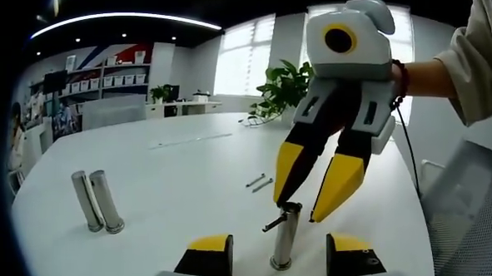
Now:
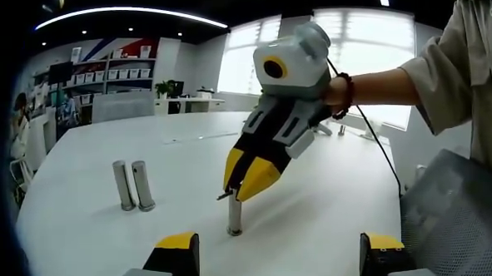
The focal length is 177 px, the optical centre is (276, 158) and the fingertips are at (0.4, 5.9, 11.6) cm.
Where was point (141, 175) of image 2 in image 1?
[101, 189]
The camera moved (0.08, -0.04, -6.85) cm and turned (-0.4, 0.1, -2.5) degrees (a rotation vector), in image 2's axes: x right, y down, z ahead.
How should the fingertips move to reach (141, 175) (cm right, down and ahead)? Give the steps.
Same point in image 1: (101, 189)
Lens distortion: too large to triangulate
Depth ≈ 16.9 cm
Right of the camera ≈ -16.6 cm
Down from the camera ≈ 2.1 cm
From the fingertips = (right, down, depth) - fingertips = (-16.6, 2.1, 16.9) - (0.4, 5.9, 11.6) = (-17.0, -3.8, 5.3) cm
Between the fingers? no
